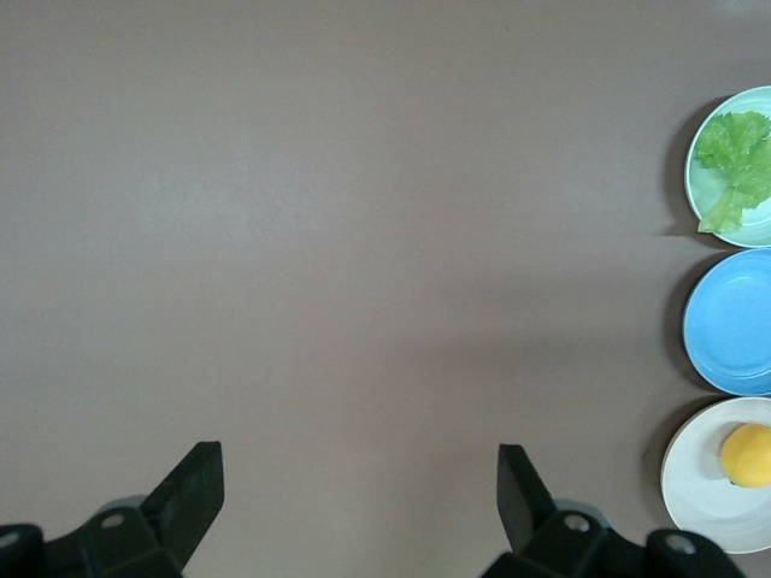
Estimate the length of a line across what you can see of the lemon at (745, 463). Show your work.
Physical size ≈ 8.1 cm
Endpoints: (745, 424), (745, 487)
Apparent size = 487 - 424 = 63 px
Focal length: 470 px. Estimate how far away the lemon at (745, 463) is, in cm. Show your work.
Depth = focal length · physical size / apparent size = 470 · 8.1 / 63 = 60.4 cm
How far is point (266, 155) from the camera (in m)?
0.596
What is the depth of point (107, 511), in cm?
10.8
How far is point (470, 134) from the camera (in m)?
0.596
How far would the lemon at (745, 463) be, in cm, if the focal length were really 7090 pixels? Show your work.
Depth = focal length · physical size / apparent size = 7090 · 8.1 / 63 = 911.6 cm
